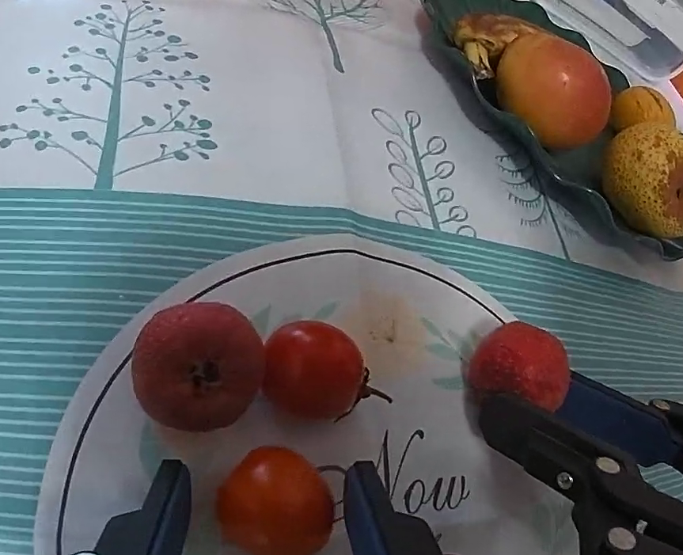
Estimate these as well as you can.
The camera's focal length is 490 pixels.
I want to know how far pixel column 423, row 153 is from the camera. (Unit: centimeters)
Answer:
The camera is 21.3 cm from pixel column 423, row 153.
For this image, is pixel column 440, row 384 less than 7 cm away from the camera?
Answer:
No
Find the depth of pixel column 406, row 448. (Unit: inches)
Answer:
Estimated at 5.6 in.
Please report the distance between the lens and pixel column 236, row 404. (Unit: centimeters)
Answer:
I'd say 11.0 cm.
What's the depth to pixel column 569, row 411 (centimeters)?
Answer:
Looks like 15.1 cm.
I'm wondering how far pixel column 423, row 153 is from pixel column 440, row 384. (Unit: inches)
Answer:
Best guess: 4.2 in.
